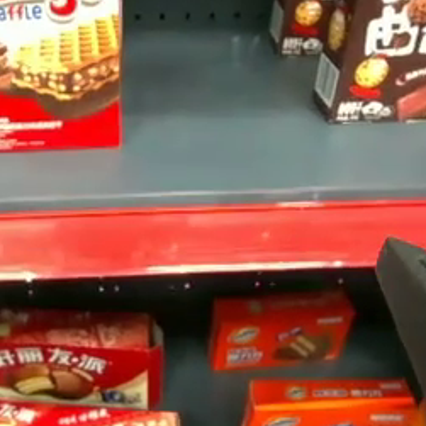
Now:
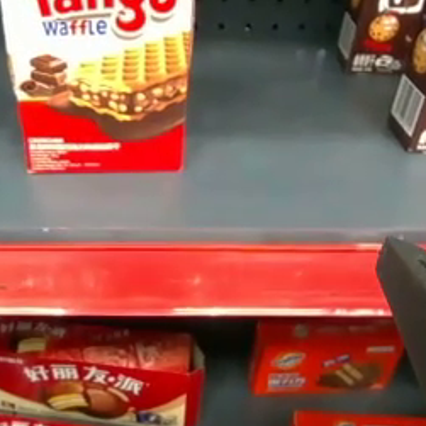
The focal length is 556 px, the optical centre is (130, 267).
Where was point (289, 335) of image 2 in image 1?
[244, 311]
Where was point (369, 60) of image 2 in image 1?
[297, 43]
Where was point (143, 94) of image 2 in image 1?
[79, 74]
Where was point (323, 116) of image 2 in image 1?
[253, 94]
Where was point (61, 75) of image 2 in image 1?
[3, 58]
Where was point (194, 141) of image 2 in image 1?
[133, 119]
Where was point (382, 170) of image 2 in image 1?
[305, 139]
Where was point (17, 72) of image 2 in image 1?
out of view
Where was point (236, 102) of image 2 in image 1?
[174, 84]
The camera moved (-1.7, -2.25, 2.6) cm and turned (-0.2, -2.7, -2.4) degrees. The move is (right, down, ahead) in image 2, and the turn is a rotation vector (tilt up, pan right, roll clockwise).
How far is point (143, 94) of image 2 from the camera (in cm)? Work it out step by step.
Same point in image 1: (79, 74)
Lens distortion: small
Corrected for the turn = (79, 74) rotated by (0.2, 2.7, 2.4) degrees = (113, 71)
Disparity in x = 113 - 143 = -30 px
Pixels from centre = 113 - 130 = -17 px
Depth = (focal length · move right - pixels from centre · move ahead) / disparity = (556 · (-1.7) - (-17) · 2.6) / (-30) = (-945.2 - (-44.2)) / (-30) = -901 / (-30) = 30.0 cm
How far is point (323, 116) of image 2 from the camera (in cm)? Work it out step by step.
Same point in image 1: (253, 94)
Lens distortion: small
Corrected for the turn = (253, 94) rotated by (0.2, 2.7, 2.4) degrees = (288, 96)
Disparity in x = 288 - 323 = -35 px
Pixels from centre = 288 - 130 = 158 px
Depth = (focal length · move right - pixels from centre · move ahead) / disparity = (556 · (-1.7) - 158 · 2.6) / (-35) = (-945.2 - 410.8) / (-35) = -1356 / (-35) = 38.7 cm
